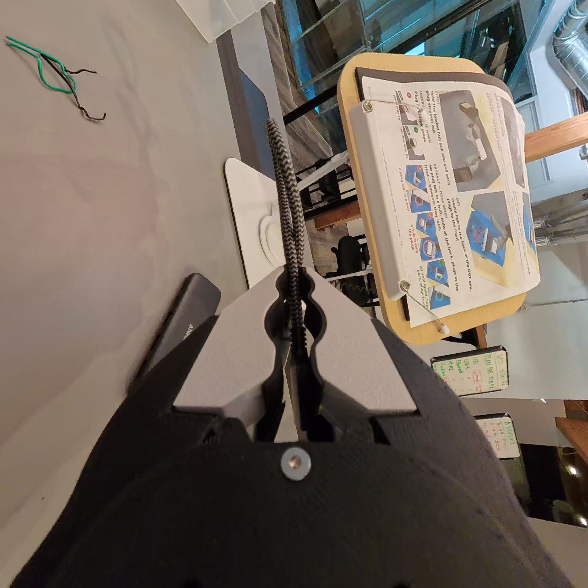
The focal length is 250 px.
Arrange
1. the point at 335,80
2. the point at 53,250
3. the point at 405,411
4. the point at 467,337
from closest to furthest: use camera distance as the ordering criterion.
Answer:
the point at 405,411 < the point at 53,250 < the point at 467,337 < the point at 335,80

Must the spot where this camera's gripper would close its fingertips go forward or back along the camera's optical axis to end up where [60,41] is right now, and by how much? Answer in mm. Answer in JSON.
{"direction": "forward", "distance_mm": 28}

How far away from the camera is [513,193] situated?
13.31 inches

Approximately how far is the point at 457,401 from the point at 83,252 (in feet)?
0.73

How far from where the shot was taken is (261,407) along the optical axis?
0.232ft

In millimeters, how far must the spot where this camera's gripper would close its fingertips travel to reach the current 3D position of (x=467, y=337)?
1682

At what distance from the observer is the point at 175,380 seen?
0.07 meters

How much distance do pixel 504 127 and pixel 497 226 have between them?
14.5 cm

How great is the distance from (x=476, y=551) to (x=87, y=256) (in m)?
0.23

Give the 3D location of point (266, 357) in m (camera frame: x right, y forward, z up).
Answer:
(-0.009, 0.078, -0.020)

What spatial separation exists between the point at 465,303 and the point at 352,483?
0.32 m

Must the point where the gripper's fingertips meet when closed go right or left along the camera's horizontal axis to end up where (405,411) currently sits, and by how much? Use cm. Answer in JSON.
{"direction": "right", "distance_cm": 2.8}

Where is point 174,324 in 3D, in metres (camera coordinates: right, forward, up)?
(-0.100, 0.207, -0.026)

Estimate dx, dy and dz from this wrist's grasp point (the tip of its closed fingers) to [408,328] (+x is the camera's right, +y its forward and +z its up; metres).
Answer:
(0.132, 0.132, -0.055)

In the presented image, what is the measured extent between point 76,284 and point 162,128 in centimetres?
17.9

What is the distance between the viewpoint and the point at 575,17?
6.887ft

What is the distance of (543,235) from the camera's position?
10.811 feet

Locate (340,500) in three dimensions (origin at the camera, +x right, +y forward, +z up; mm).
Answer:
(8, 45, -37)

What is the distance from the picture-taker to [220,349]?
81 millimetres

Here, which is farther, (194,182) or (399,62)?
(399,62)

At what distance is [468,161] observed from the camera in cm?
31.3

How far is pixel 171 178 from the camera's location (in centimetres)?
24.4

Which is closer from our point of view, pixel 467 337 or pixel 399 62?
pixel 399 62

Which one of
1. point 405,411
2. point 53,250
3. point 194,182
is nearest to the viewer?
point 405,411

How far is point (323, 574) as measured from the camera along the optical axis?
0.122ft

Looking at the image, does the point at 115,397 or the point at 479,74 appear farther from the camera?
the point at 479,74

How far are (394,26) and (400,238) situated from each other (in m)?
6.01
